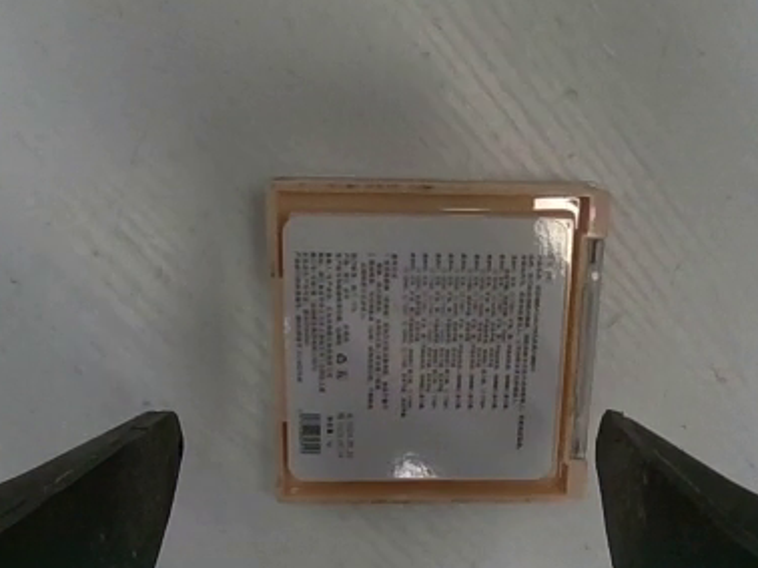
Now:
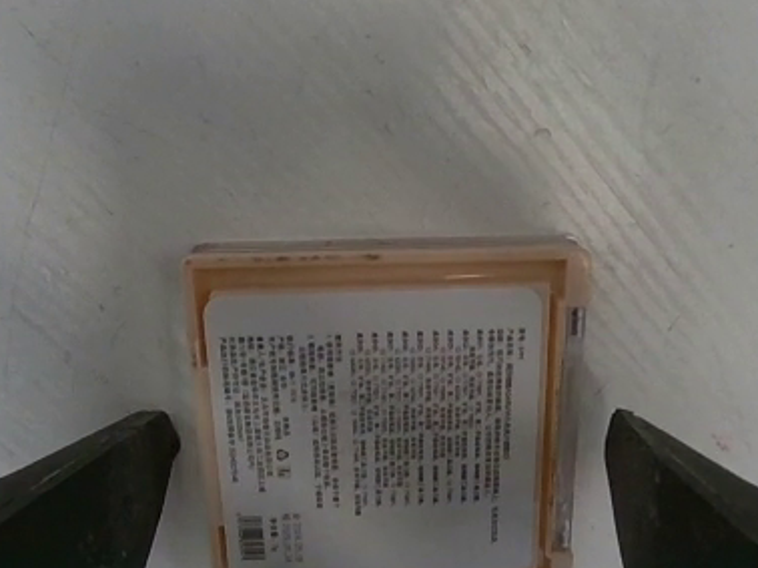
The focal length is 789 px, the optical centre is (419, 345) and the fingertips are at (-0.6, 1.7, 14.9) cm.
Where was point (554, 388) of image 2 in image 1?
[576, 309]
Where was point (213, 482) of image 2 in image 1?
[280, 381]
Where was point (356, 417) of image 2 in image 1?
[406, 328]
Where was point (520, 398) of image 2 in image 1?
[546, 317]
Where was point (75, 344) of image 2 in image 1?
[167, 261]
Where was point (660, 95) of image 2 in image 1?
[671, 65]
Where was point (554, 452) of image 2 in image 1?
[574, 367]
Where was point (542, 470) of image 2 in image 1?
[563, 383]
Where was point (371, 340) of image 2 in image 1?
[422, 259]
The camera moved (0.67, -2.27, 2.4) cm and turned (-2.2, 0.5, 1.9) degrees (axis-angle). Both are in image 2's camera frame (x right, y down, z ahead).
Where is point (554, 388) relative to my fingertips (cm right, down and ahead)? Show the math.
Same point in image 1: (576, 309)
Lens distortion: small
Corrected for the turn = (576, 309) rotated by (2.2, -0.5, -1.9) degrees = (567, 274)
Shift in y = 274 - 388 = -114 px
Pixels from centre = 274 - 345 = -71 px
Depth = (focal length * move down - pixels from centre * move ahead) / shift = (789 * (-2.27) - (-71) * 2.4) / (-114) = (-1791.03 - (-170.4)) / (-114) = -1620.63 / (-114) = 14.2 cm
Right of the camera = (x - centre x) * depth / focal length = (554 - 419) * 14.2 / 789 = 2.4 cm
Down from the camera = (y - centre y) * depth / focal length = (388 - 345) * 14.2 / 789 = 0.8 cm
From the fingertips = (right, down, depth) - fingertips = (2.4, 0.8, 14.2) - (-0.6, 1.7, 14.9) = (3.0, -0.9, -0.7) cm
Would closing now pinch that exact spot? maybe
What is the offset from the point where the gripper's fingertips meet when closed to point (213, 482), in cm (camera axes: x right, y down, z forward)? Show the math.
Same point in image 1: (280, 381)
Lens distortion: small
Corrected for the turn = (280, 381) rotated by (2.2, -0.5, -1.9) degrees = (274, 355)
Shift in y = 355 - 482 = -127 px
Pixels from centre = 355 - 345 = 10 px
Depth = (focal length * move down - pixels from centre * move ahead) / shift = (789 * (-2.27) - 10 * 2.4) / (-127) = (-1791.03 - 24) / (-127) = -1815.03 / (-127) = 14.3 cm
Right of the camera = (x - centre x) * depth / focal length = (213 - 419) * 14.3 / 789 = -3.7 cm
Down from the camera = (y - centre y) * depth / focal length = (482 - 345) * 14.3 / 789 = 2.5 cm
From the fingertips = (right, down, depth) - fingertips = (-3.7, 2.5, 14.3) - (-0.6, 1.7, 14.9) = (-3.1, 0.8, -0.6) cm
Would closing now pinch that exact spot? maybe
